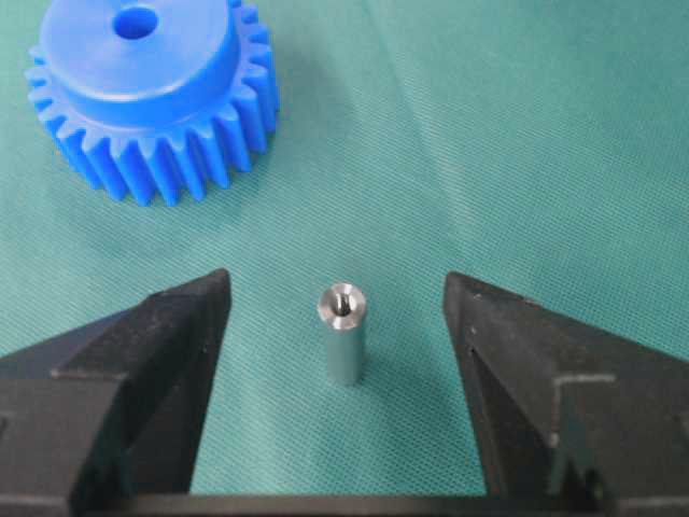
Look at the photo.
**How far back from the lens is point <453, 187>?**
approximately 23.6cm

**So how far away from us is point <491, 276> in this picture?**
approximately 22.1cm

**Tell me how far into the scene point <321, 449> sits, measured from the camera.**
approximately 19.9cm

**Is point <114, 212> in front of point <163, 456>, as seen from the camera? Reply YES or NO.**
NO

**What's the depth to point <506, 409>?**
approximately 12.6cm

